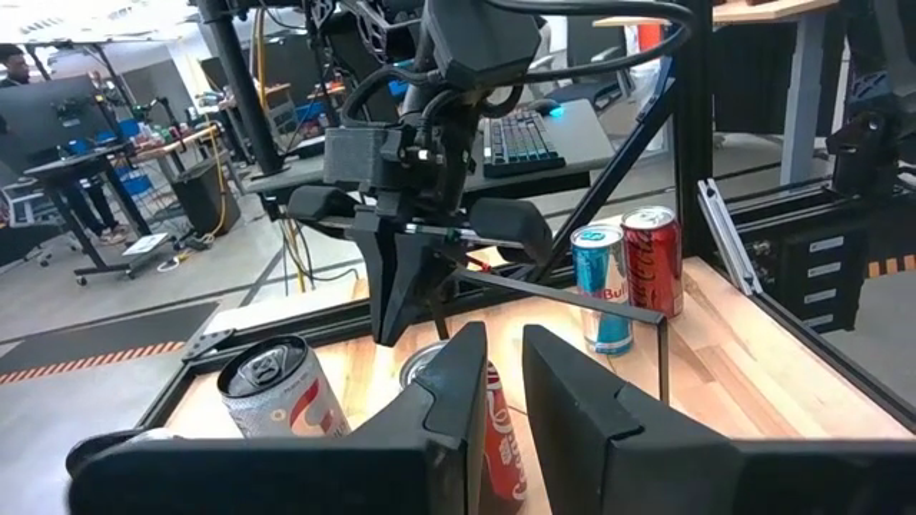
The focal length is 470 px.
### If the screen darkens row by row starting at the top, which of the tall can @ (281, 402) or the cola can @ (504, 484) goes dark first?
The tall can.

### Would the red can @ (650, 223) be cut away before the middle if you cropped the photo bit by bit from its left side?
No.

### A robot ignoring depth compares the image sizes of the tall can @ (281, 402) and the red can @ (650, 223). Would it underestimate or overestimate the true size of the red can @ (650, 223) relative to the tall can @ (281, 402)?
Underestimate.

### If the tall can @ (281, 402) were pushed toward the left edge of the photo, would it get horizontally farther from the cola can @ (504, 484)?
Yes.

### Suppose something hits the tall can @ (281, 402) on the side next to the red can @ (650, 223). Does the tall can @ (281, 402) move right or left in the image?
Left.

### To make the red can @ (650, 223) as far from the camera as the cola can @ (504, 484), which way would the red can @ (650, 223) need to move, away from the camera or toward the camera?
Toward the camera.

